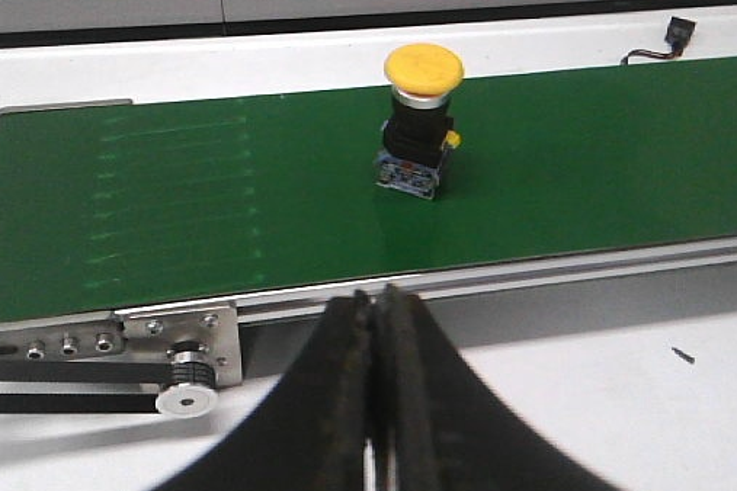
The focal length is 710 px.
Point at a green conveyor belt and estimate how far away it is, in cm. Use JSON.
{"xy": [108, 207], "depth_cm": 36.0}
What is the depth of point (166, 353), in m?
0.333
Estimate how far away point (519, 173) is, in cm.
39.0
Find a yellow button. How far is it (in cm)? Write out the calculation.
Location: (419, 69)
Edge pixels: (385, 70), (462, 70)
Apparent span = 462 − 385 = 77 px
Physical span ≈ 3.5 cm
Depth = focal length × physical span / apparent span = 710 × 3.5 / 77 = 32.3 cm
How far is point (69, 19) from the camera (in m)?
0.575
